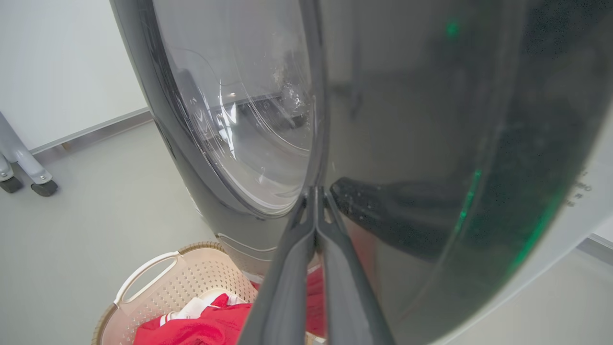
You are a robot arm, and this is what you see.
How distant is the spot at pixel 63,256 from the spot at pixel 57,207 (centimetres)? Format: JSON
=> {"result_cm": 17.4}
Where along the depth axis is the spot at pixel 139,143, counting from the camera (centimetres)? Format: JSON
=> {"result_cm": 81.4}
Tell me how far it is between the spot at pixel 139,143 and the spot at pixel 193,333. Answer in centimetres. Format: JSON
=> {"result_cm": 73.6}
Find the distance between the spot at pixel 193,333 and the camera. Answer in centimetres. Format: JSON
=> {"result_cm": 31.0}
